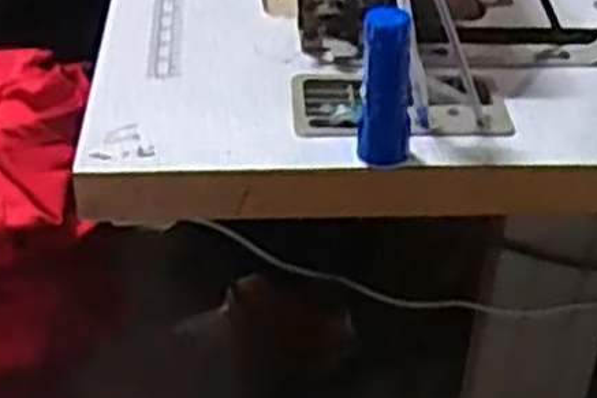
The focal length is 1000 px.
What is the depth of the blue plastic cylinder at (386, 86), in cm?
61.7
